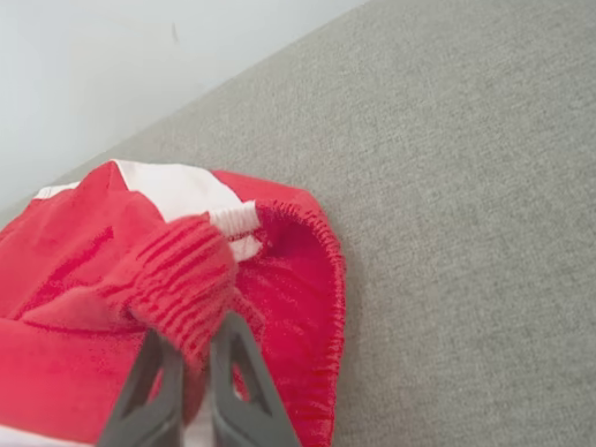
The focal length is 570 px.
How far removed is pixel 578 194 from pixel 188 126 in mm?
260

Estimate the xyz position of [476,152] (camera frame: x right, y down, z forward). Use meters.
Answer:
(0.070, -0.027, 0.242)

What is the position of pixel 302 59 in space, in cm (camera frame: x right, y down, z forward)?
(0.2, -10.3, 38.4)

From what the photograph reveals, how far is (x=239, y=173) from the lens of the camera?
0.31 metres

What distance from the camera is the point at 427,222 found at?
22.8 centimetres

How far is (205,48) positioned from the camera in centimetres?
57.4

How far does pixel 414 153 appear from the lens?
0.26m

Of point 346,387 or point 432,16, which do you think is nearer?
point 346,387

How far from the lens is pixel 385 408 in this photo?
0.18 m

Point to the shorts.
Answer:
[286, 317]

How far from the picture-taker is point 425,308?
0.665 ft

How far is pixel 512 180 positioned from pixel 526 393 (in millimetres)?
85

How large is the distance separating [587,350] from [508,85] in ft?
0.43

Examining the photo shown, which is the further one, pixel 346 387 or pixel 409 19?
pixel 409 19

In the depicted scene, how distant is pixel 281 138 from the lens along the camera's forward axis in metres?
0.32

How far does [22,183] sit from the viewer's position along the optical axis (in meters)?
0.67

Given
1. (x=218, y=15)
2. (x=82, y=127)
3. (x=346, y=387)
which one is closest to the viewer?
(x=346, y=387)

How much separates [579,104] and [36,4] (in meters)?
0.49
